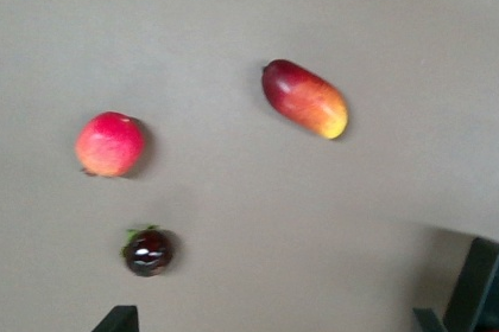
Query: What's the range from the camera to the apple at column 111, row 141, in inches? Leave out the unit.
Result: 21.2
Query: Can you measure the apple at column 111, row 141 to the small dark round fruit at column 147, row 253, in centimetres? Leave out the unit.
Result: 14.2
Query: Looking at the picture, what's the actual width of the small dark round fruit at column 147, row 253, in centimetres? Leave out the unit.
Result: 6.0
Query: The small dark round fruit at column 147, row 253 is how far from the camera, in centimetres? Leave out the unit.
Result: 56.2
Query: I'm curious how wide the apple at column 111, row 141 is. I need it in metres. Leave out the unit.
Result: 0.071
